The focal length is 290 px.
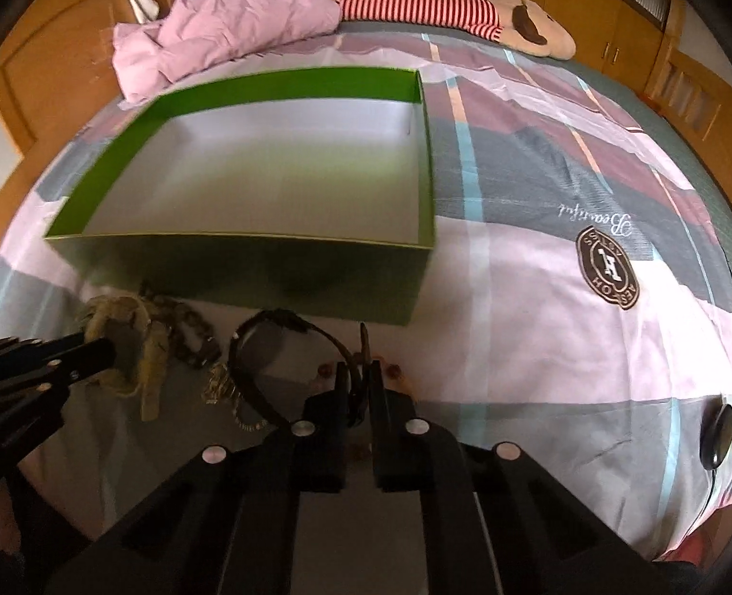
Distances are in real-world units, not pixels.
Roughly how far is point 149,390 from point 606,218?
1.283 feet

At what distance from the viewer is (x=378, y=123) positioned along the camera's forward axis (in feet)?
0.81

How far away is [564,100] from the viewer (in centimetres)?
36.5

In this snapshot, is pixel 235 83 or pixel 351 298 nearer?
pixel 351 298

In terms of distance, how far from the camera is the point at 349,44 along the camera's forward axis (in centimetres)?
43.3

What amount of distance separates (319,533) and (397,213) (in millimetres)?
207

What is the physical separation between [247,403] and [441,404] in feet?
0.34

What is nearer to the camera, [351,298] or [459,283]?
[351,298]

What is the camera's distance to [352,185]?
219mm

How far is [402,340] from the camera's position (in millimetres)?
163

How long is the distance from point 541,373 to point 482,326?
4.9 cm

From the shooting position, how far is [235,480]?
0.06 metres

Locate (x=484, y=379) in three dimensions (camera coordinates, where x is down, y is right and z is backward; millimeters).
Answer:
(46, 67, -153)

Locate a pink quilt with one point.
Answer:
(221, 33)

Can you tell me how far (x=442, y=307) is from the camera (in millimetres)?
173

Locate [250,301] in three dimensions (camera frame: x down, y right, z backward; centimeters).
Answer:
(0.3, -6.6, -16.0)

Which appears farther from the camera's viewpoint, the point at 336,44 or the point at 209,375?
the point at 336,44

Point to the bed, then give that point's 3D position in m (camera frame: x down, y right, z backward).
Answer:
(532, 272), at (-0.018, 0.119, -0.185)

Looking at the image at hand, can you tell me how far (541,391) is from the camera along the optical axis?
5.82 inches
